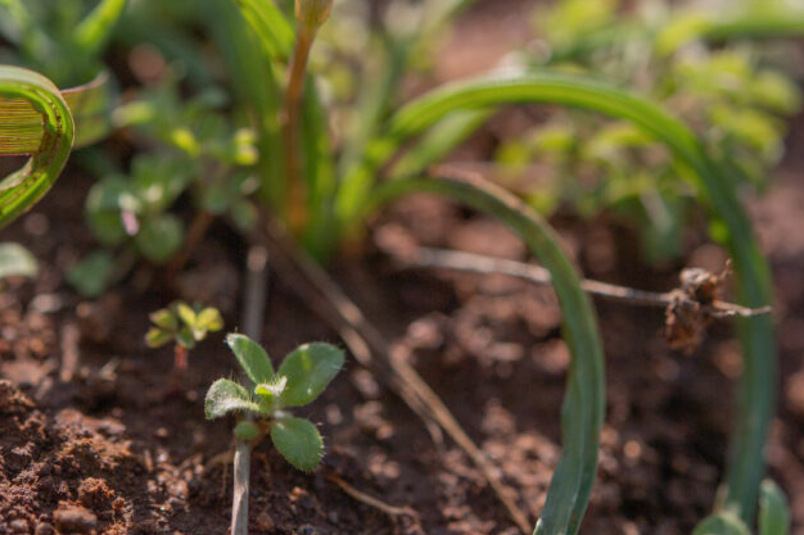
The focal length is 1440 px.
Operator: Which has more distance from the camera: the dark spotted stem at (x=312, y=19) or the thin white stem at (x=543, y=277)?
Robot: thin white stem
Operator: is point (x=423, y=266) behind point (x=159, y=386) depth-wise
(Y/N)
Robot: Y
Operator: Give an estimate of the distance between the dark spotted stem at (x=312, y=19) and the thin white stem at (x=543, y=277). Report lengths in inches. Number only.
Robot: 1.7
